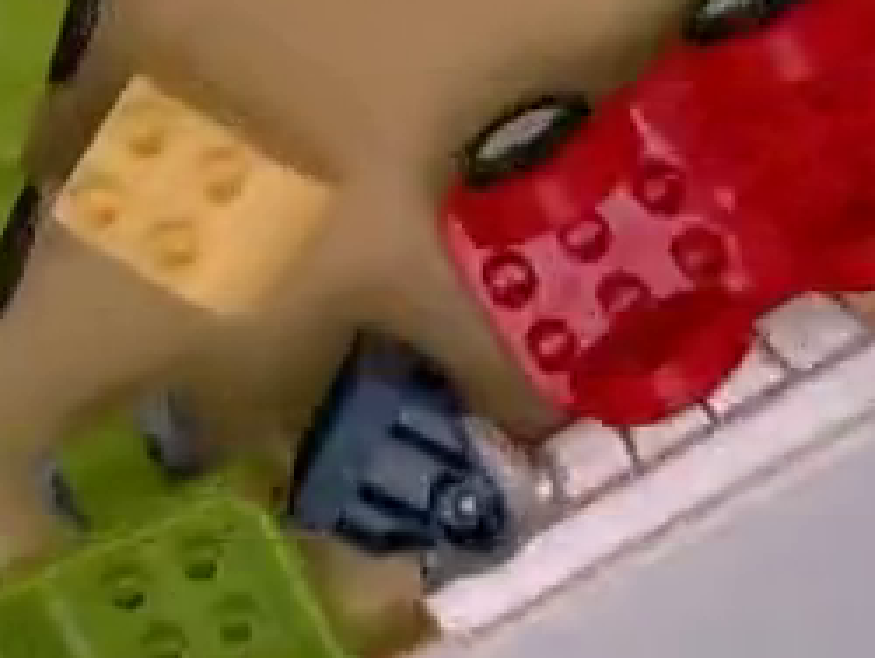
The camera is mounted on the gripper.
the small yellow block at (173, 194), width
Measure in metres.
0.04
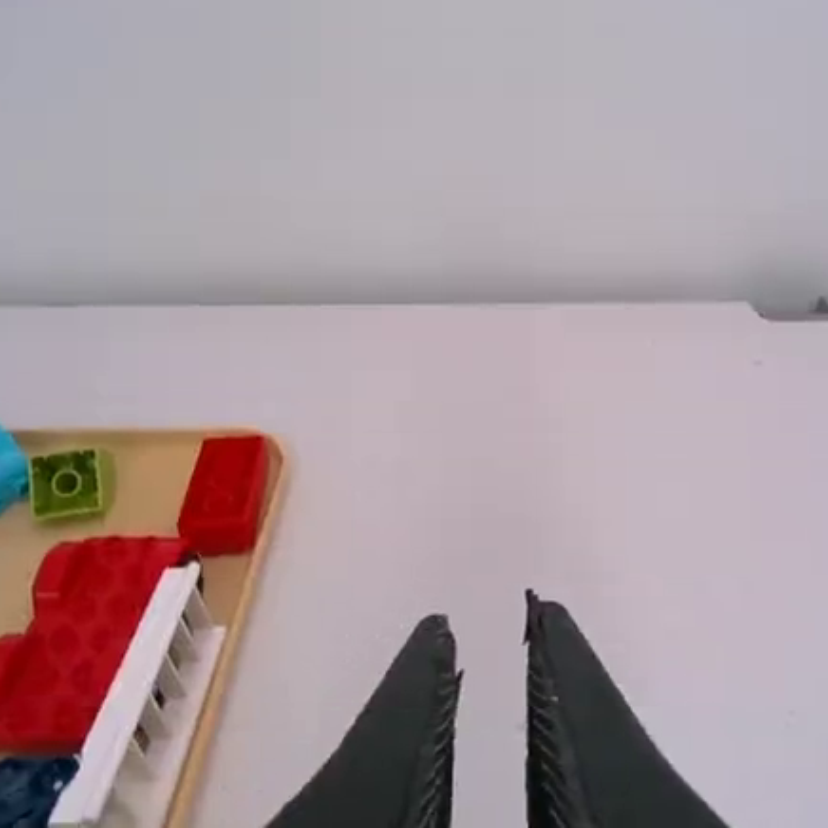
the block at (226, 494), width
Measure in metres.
0.04
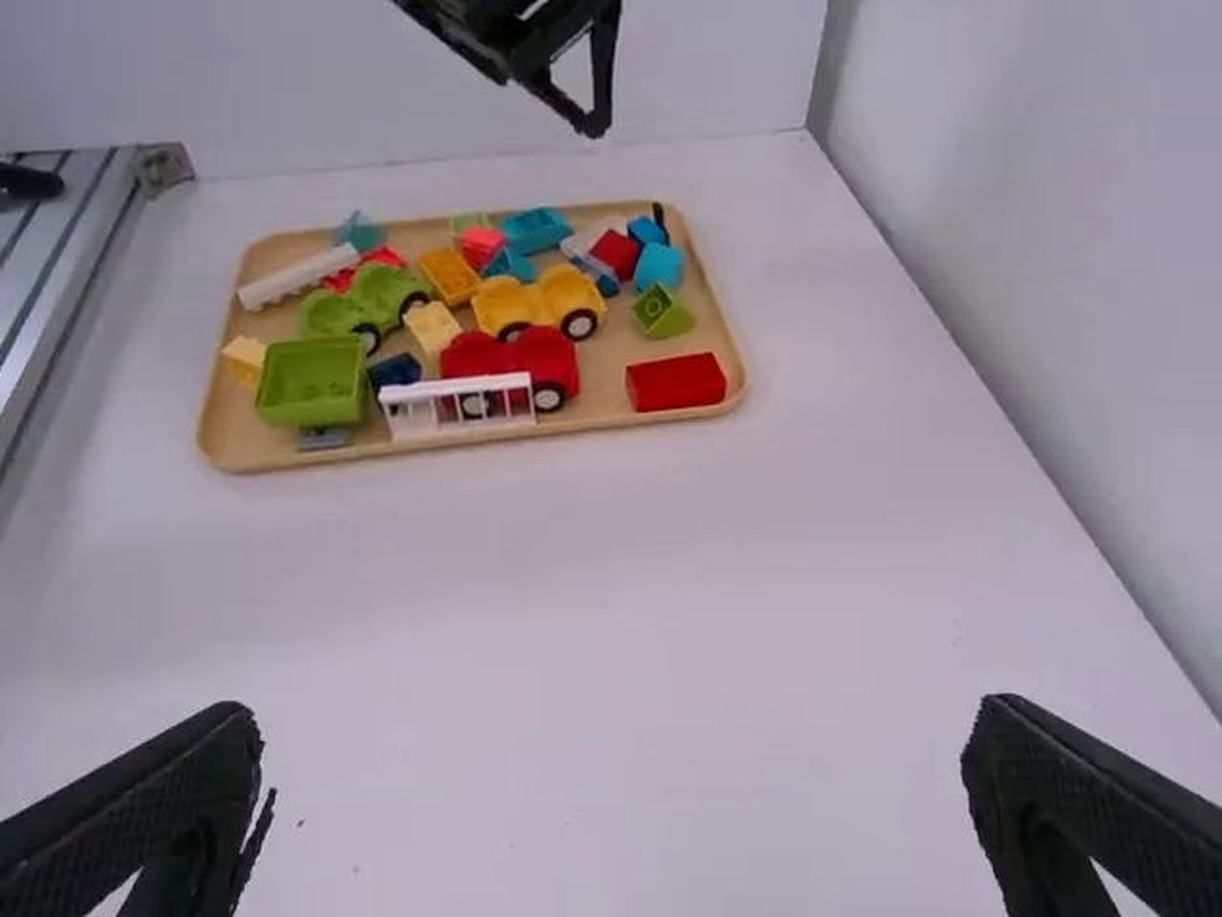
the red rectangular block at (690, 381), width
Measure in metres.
0.04
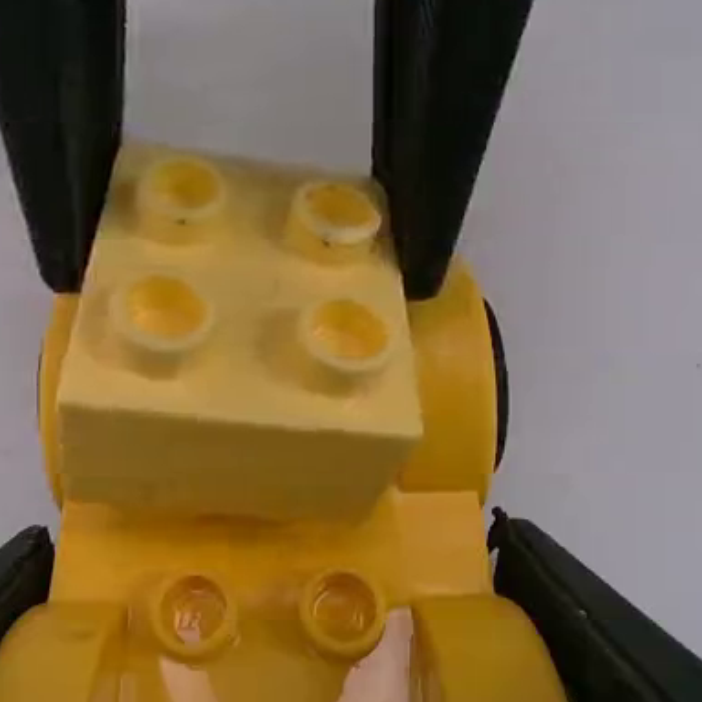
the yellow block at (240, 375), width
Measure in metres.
0.03
